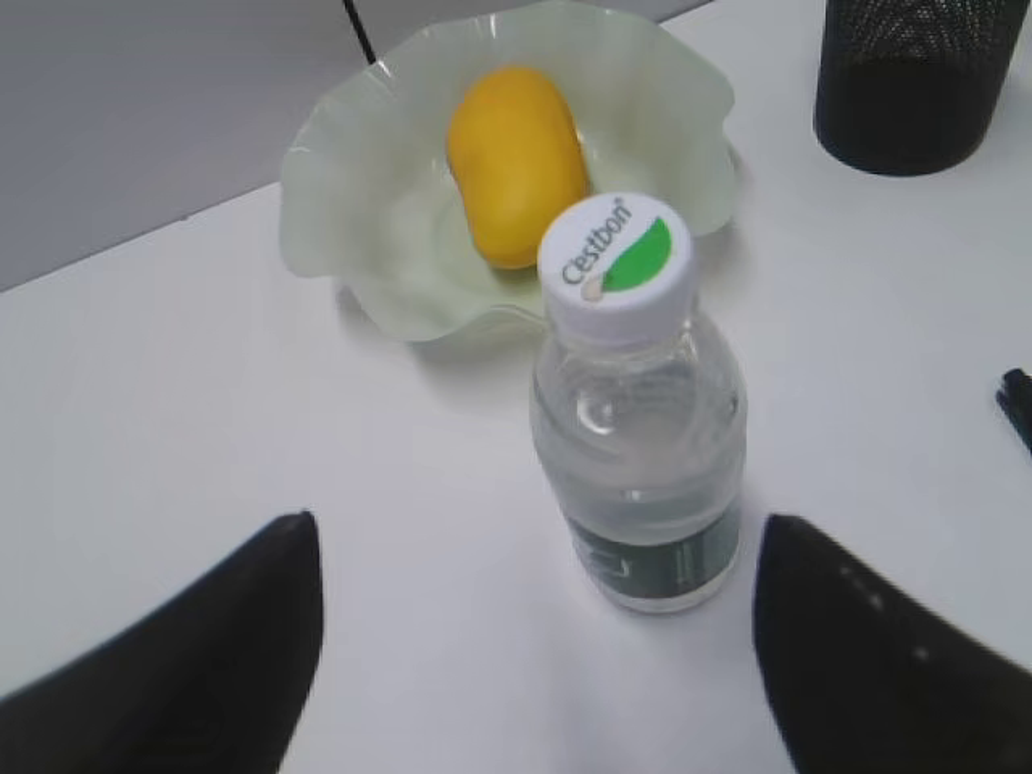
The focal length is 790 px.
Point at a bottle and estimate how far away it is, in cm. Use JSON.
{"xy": [639, 391], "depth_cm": 18.4}
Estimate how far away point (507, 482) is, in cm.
32.9
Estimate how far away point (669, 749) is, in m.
0.266
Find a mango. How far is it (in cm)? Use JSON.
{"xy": [513, 145], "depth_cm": 35.8}
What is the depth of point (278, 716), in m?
0.104
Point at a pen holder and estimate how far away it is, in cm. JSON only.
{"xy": [911, 68], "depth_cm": 33.6}
